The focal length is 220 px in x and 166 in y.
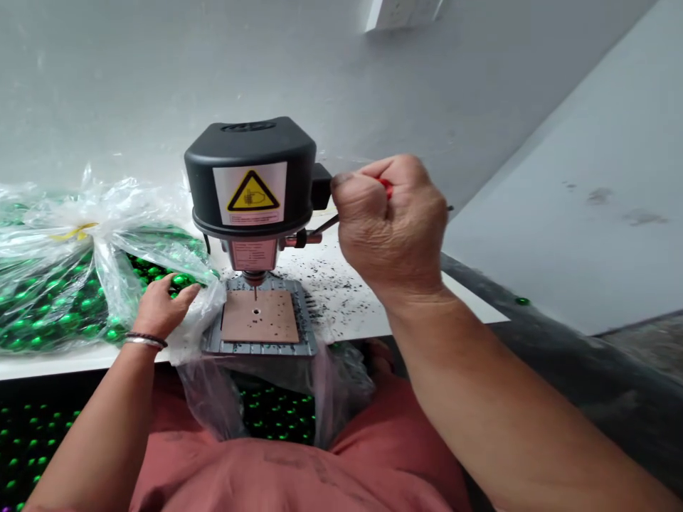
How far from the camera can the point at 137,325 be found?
0.655 feet

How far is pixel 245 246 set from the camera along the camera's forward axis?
17.9cm

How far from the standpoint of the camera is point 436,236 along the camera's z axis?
17.0 cm

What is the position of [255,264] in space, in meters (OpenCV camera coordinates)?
(-0.074, 0.010, 0.204)

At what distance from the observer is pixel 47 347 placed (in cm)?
18.4

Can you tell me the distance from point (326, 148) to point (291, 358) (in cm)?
85.5

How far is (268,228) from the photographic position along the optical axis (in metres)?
0.140

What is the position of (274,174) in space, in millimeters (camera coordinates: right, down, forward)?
(-32, -58, 117)

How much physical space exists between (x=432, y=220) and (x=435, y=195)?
19 millimetres

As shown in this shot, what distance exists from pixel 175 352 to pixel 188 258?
0.678 feet

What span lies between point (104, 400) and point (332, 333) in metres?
0.314

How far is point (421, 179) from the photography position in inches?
6.40

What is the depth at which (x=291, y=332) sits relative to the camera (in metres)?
0.330

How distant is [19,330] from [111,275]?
175 mm

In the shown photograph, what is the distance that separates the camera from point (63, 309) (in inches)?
7.71

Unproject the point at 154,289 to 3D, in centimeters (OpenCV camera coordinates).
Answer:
(-24.2, 6.4, 23.8)

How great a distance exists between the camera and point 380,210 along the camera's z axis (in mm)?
152
